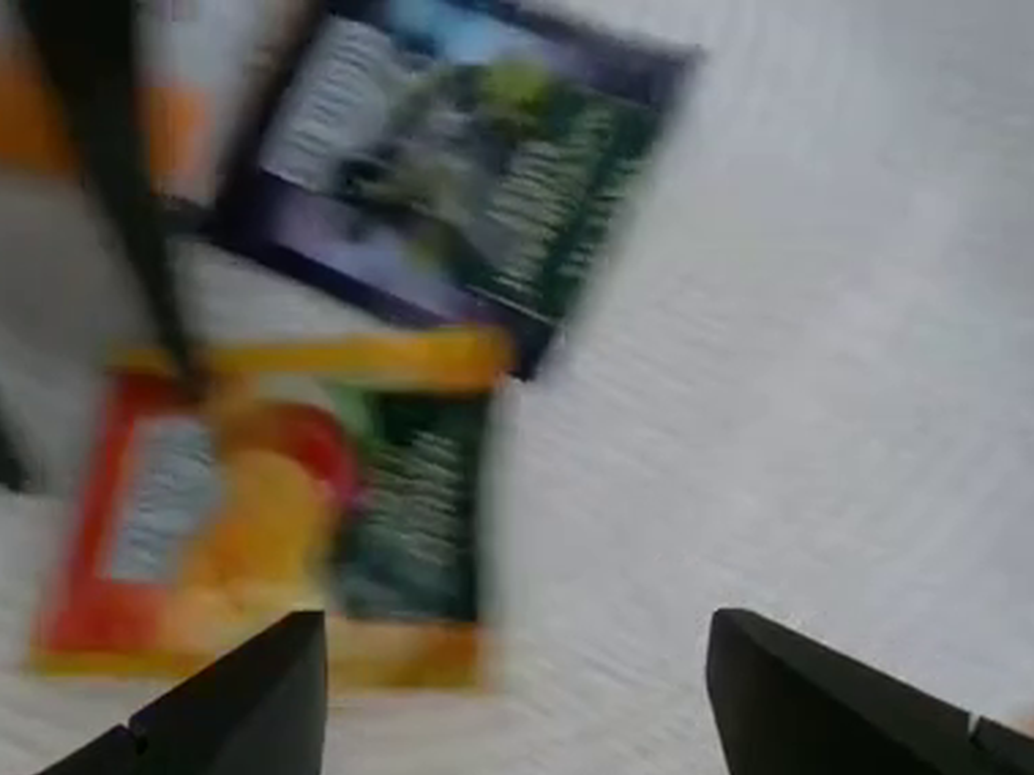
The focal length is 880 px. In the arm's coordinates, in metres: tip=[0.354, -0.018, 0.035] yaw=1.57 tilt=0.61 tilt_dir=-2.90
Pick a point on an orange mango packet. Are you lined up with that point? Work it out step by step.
Orange mango packet: at (285, 495)
Where the gripper would land if lowered vertically: (549, 660)
Gap right in the picture ≈ -0.047 m
Gap up in the picture ≈ 0.030 m
Picture right, in the arm's axes = (cos(yaw), sin(yaw)) = (cos(1.57), sin(1.57)) = (0.001, 1.000)
Picture up, in the arm's axes = (-sin(yaw), cos(yaw)) = (-1.000, 0.001)
Move = gap right * picture right + gap up * picture up = -0.047 * (0.001, 1.000) + 0.030 * (-1.000, 0.001) = (-0.030, -0.047) m
New position = tip + move = (0.354, -0.018) + (-0.030, -0.047) = (0.324, -0.065) m
Length of the move = sqrt((-0.030)^2 + (-0.047)^2) = 0.056 m
Lined up (within 0.02 m)? 0.056 >= 0.02, so no
